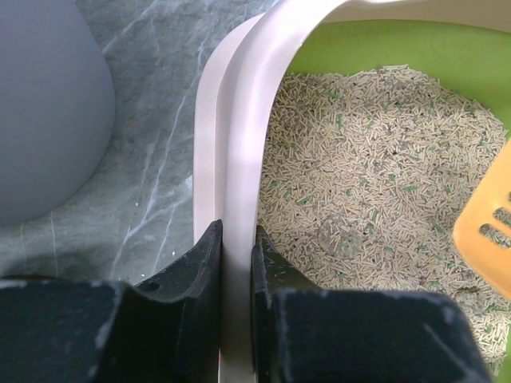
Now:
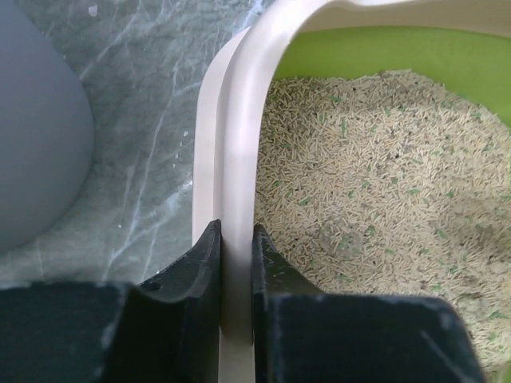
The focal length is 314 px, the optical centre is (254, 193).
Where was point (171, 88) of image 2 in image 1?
[195, 68]
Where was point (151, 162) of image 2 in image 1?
[171, 141]
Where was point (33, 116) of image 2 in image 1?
[65, 81]
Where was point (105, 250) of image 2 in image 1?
[121, 228]
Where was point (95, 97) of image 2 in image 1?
[117, 72]
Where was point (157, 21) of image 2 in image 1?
[184, 0]
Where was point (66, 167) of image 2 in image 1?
[88, 139]
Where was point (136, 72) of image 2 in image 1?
[160, 49]
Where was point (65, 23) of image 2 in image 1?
out of view
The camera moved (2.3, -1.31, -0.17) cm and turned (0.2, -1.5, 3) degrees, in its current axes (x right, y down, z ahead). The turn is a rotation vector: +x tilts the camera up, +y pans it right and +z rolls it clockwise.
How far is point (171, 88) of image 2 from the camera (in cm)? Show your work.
Same point in image 1: (195, 68)
Lens distortion: small
With the camera's turn undone = (195, 68) rotated by (-0.2, 1.5, -3) degrees = (197, 73)
Parallax in x = 197 - 171 = 26 px
Pixels from centre = 197 - 254 = -57 px
Depth = (focal length * move right - pixels from centre * move ahead) / parallax = (314 * 2.3 - (-57) * (-0.17)) / 26 = (722.2 - 9.69) / 26 = 712.51 / 26 = 27.4 cm
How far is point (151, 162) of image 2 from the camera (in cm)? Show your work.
Same point in image 1: (171, 141)
Lens distortion: small
With the camera's turn undone = (171, 141) rotated by (-0.2, 1.5, -3) degrees = (177, 147)
Parallax in x = 177 - 151 = 26 px
Pixels from centre = 177 - 254 = -77 px
Depth = (focal length * move right - pixels from centre * move ahead) / parallax = (314 * 2.3 - (-77) * (-0.17)) / 26 = (722.2 - 13.09) / 26 = 709.11 / 26 = 27.3 cm
